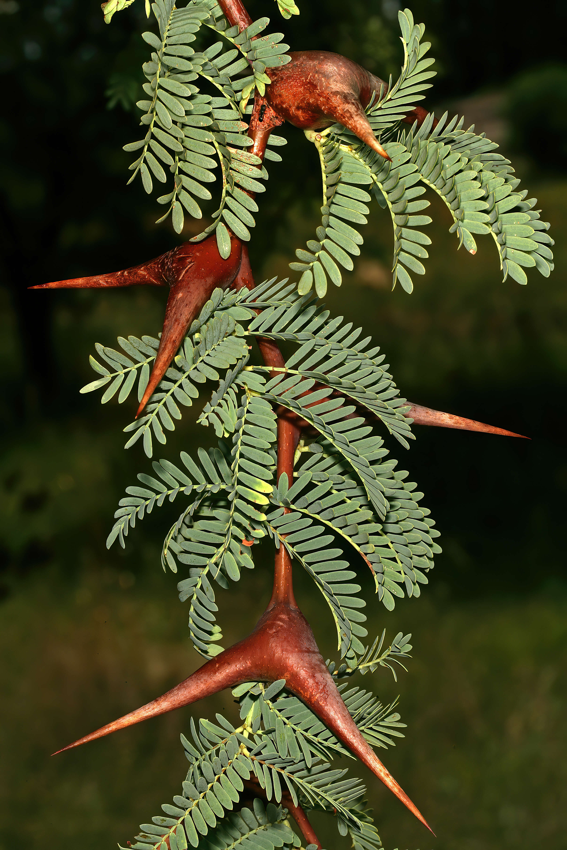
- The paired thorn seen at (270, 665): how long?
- 0.073 meters
